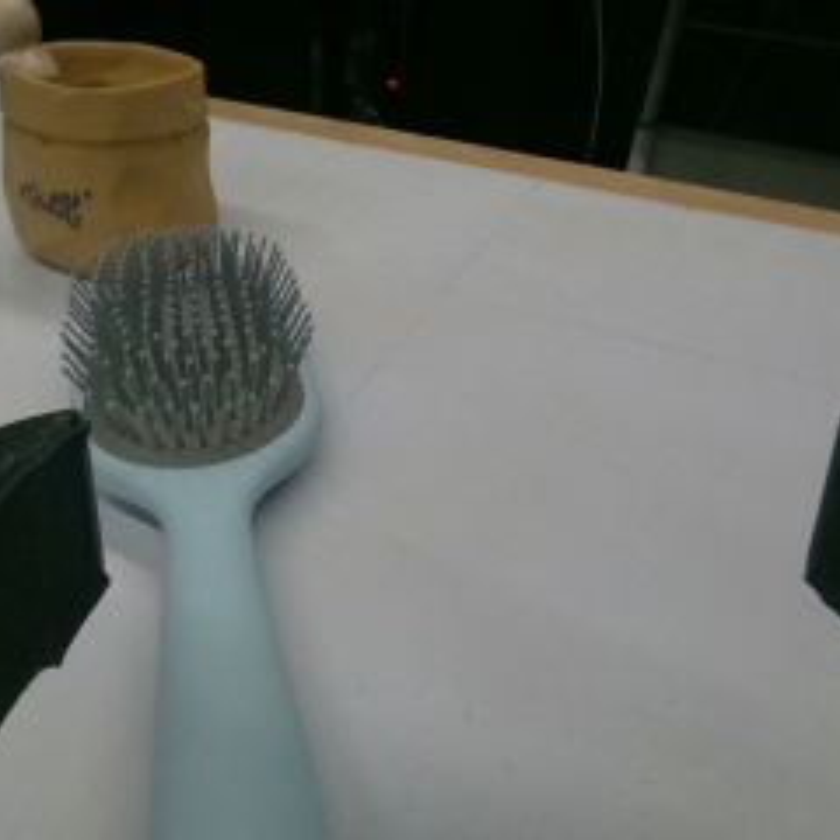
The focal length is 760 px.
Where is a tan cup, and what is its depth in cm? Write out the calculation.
Position in the image: (106, 173)
Edges: (6, 162), (208, 143)
Size in the image = sqrt((208 - 6)^2 + (162 - 143)^2) = 203 px
Real size: about 7.9 cm
Distance from the camera = focal length * real size / size in the image = 760 * 7.9 / 203 = 29.6 cm
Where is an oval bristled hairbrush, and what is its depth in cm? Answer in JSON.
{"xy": [187, 316], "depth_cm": 21.0}
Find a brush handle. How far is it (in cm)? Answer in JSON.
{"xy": [236, 792], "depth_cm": 13.2}
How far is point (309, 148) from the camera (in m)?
0.458
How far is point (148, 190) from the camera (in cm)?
28.9
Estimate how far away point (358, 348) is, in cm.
27.9
